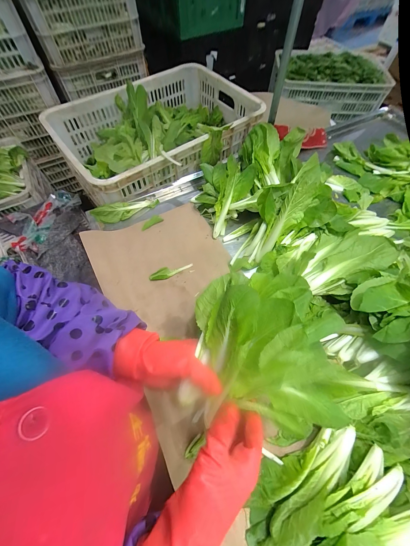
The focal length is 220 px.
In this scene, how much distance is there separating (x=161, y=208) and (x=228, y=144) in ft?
1.084

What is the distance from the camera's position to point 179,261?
51.0cm

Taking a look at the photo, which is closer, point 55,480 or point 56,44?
point 55,480

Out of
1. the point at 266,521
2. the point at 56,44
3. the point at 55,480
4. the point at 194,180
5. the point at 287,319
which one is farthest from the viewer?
the point at 56,44

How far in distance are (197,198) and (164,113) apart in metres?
0.461

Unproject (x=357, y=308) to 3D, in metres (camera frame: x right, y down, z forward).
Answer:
(0.236, 0.054, 0.341)

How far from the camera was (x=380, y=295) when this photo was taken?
344mm

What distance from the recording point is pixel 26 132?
97.6cm

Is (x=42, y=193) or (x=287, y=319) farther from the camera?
(x=42, y=193)

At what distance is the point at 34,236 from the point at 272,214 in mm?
724

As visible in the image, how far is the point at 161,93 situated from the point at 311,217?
0.781 m

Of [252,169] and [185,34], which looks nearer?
[252,169]

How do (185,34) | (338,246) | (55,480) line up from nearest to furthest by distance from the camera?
(55,480) < (338,246) < (185,34)

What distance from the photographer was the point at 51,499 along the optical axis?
0.144 meters

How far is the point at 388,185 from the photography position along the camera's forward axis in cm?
59.3

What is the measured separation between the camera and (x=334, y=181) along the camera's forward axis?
0.608 meters

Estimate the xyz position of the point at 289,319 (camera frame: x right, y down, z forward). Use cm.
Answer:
(9.3, 5.1, 24.4)

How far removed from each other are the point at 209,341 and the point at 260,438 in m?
0.119

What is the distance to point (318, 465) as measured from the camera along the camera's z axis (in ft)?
1.021

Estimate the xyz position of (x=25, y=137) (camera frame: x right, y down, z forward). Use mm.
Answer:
(-755, -571, 958)

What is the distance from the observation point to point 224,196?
51.0cm

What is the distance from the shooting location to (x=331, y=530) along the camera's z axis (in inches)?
10.57

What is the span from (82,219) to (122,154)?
256 millimetres
